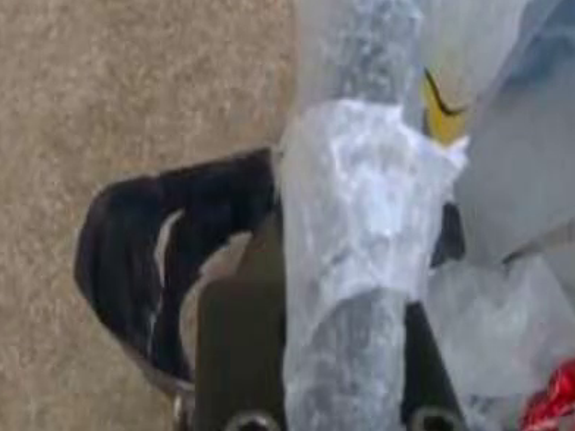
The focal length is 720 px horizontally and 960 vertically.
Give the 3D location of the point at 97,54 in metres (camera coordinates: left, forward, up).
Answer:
(0.090, 0.336, 0.057)

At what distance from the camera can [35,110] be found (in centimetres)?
32.0

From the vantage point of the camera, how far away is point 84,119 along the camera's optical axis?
0.326 metres

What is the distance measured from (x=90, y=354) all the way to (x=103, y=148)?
72mm

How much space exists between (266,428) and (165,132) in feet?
0.806

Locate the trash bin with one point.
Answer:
(357,220)

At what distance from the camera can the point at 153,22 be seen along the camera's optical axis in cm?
34.9

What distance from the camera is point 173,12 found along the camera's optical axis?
1.163 ft

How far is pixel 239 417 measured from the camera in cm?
10.6

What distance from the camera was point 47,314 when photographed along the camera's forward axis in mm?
299

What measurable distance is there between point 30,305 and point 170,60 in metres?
0.111

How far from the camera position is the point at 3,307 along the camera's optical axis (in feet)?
0.965

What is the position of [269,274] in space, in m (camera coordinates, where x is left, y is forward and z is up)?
(0.003, 0.128, -0.008)

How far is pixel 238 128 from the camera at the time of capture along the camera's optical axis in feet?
1.147
